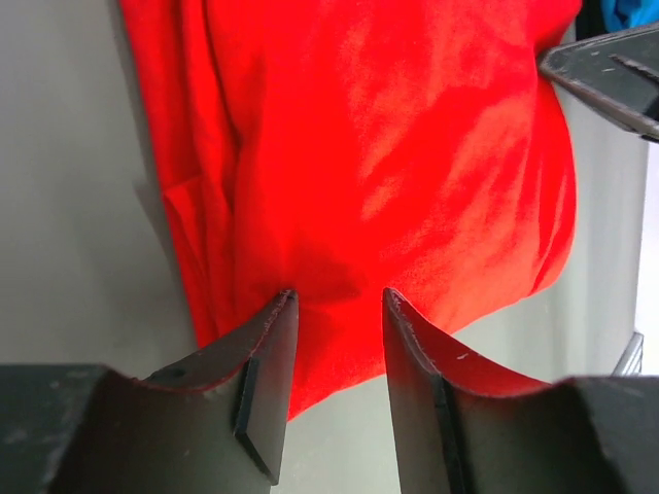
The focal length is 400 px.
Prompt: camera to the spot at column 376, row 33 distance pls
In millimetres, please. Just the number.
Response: 152

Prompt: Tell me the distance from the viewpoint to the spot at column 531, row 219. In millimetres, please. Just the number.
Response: 240

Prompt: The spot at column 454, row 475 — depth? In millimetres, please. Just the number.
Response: 64

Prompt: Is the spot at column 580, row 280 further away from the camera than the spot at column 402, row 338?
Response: yes

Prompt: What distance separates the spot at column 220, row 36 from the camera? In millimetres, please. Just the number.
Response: 117

